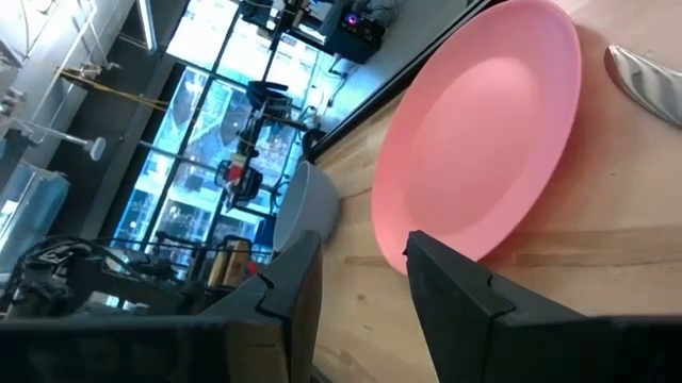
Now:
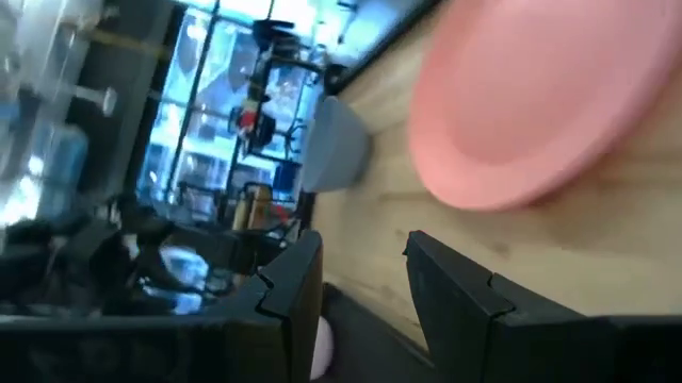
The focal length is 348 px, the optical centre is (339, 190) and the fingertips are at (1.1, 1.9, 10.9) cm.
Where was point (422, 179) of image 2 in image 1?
[379, 244]
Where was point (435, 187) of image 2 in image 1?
[388, 253]
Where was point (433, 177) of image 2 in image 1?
[388, 242]
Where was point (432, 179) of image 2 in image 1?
[387, 244]
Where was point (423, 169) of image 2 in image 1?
[380, 234]
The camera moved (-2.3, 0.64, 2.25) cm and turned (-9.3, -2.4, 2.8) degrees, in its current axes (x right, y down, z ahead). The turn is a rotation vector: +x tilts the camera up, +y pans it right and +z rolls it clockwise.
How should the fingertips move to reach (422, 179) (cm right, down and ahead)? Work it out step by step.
Same point in image 1: (379, 244)
Lens distortion: small
Corrected for the turn = (379, 244) rotated by (9.3, 2.4, -2.8) degrees = (395, 185)
Parallax in x = 395 − 422 = -27 px
Pixels from centre = 395 − 339 = 56 px
Depth = (focal length × move right − pixels from centre × move ahead) ÷ parallax = (348 × (-2.3) − 56 × 2.25) ÷ (-27) = (-800.4 − 126) ÷ (-27) = -926.4 ÷ (-27) = 34.3 cm
Right of the camera = (x − centre x) × depth ÷ focal length = (422 − 339) × 34.3 ÷ 348 = 8.2 cm
Down from the camera = (y − centre y) × depth ÷ focal length = (179 − 190) × 34.3 ÷ 348 = -1.1 cm
From the fingertips = (right, down, depth) − fingertips = (8.2, -1.1, 34.3) − (1.1, 1.9, 10.9) = (7.1, -3.0, 23.4) cm
Between the fingers? no
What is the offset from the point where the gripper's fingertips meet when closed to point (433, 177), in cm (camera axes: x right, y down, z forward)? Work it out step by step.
Same point in image 1: (388, 242)
Lens distortion: small
Corrected for the turn = (388, 242) rotated by (9.3, 2.4, -2.8) degrees = (404, 183)
Parallax in x = 404 − 433 = -29 px
Pixels from centre = 404 − 339 = 65 px
Depth = (focal length × move right − pixels from centre × move ahead) ÷ parallax = (348 × (-2.3) − 65 × 2.25) ÷ (-29) = (-800.4 − 146.25) ÷ (-29) = -946.65 ÷ (-29) = 32.6 cm
Right of the camera = (x − centre x) × depth ÷ focal length = (433 − 339) × 32.6 ÷ 348 = 8.8 cm
Down from the camera = (y − centre y) × depth ÷ focal length = (177 − 190) × 32.6 ÷ 348 = -1.2 cm
From the fingertips = (right, down, depth) − fingertips = (8.8, -1.2, 32.6) − (1.1, 1.9, 10.9) = (7.7, -3.1, 21.7) cm
Between the fingers? no
